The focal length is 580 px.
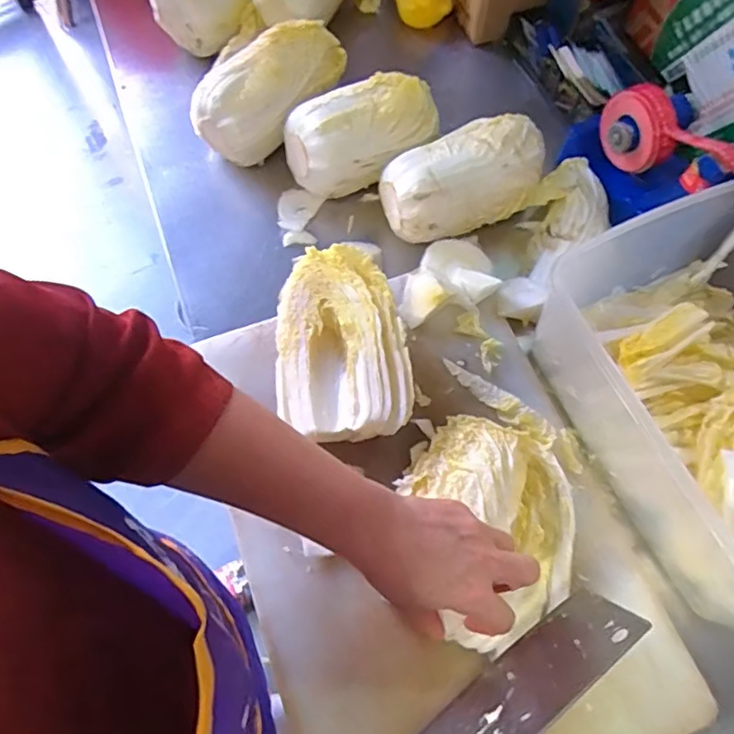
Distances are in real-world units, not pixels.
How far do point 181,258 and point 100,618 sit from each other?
0.461 meters

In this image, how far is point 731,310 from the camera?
580 mm

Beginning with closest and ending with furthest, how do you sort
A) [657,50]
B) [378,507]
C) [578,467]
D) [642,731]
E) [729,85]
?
1. [378,507]
2. [642,731]
3. [578,467]
4. [729,85]
5. [657,50]

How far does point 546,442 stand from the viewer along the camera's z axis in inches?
20.27

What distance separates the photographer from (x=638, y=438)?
51.4cm

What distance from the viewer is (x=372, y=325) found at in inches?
20.29

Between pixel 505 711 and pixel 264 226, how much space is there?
518 mm

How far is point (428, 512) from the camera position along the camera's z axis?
15.52 inches

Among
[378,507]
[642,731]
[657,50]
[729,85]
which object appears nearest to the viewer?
[378,507]

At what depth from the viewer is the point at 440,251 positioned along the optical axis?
0.600m

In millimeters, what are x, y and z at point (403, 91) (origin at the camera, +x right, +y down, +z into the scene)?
(39, -289, 610)

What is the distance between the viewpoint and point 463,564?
1.247 feet

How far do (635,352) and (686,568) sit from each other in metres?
0.185

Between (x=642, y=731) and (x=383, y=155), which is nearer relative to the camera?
(x=642, y=731)

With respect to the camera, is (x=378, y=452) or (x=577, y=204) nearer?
(x=378, y=452)

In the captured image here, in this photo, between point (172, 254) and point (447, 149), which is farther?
point (172, 254)

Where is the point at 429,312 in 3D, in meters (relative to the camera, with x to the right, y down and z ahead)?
(0.060, -0.053, 0.565)

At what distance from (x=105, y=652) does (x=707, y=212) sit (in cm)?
55.9

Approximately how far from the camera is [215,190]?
0.682 meters

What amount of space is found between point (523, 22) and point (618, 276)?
0.385 m

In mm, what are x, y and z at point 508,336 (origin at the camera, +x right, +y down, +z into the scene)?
(139, -30, 572)

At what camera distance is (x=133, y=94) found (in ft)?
2.418

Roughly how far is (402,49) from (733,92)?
0.409 m
